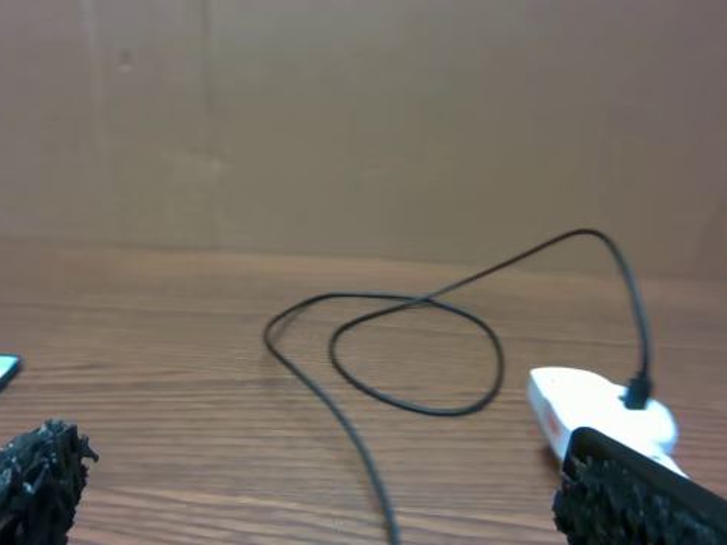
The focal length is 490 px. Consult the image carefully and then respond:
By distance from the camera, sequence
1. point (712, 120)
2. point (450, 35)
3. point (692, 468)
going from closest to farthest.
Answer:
point (692, 468) < point (450, 35) < point (712, 120)

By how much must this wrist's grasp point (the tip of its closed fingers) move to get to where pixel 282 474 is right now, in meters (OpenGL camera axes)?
(-0.046, -0.097, -0.220)

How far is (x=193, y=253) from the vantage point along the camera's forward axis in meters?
0.617

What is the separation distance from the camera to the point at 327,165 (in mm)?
592

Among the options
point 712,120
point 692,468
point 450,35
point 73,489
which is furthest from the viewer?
point 712,120

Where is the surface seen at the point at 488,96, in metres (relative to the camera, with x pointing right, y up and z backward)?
(0.140, 0.199, -0.563)

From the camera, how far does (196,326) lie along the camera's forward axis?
0.466 metres

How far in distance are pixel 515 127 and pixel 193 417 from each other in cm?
46.3

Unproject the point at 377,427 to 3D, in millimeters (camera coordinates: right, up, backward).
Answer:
(10, -113, -361)

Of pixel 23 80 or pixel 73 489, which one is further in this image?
pixel 23 80

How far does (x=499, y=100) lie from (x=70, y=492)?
1.876 feet

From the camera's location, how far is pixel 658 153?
59.1cm

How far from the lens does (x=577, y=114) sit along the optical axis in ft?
1.878

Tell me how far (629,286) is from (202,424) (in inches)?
19.50

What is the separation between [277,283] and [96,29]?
351 mm

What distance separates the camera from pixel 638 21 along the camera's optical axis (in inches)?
21.09

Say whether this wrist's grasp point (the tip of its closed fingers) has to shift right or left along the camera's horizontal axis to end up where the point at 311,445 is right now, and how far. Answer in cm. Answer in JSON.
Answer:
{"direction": "left", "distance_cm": 2.9}

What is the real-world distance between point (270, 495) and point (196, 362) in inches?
6.11

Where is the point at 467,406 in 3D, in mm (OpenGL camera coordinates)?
(80, -104, -389)

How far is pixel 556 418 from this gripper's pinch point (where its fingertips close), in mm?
270

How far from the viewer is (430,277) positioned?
0.594 metres

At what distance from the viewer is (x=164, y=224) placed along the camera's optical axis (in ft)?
2.033

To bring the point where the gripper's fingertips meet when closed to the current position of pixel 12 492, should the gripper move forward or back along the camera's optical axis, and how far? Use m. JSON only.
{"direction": "back", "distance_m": 0.024}

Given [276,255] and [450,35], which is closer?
[450,35]

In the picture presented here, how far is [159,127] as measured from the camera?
1.870 ft

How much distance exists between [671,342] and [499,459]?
266 millimetres

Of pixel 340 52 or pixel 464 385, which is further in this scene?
pixel 340 52
